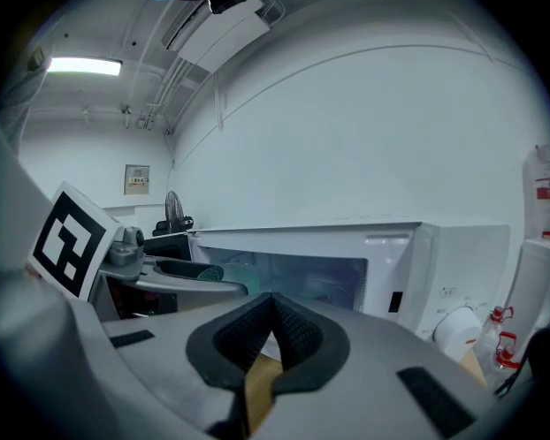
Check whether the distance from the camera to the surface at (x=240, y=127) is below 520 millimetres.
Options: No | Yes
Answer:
No
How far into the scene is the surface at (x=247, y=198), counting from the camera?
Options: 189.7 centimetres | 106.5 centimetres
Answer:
106.5 centimetres
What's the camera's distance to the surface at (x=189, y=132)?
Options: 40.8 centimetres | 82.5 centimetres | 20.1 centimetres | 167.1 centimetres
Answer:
167.1 centimetres
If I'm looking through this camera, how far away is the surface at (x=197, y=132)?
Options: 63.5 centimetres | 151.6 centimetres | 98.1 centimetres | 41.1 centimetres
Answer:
151.6 centimetres
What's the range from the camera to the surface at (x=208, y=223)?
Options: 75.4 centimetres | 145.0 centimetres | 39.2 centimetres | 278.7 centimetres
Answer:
145.0 centimetres
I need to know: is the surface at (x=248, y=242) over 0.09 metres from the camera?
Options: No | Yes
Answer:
Yes
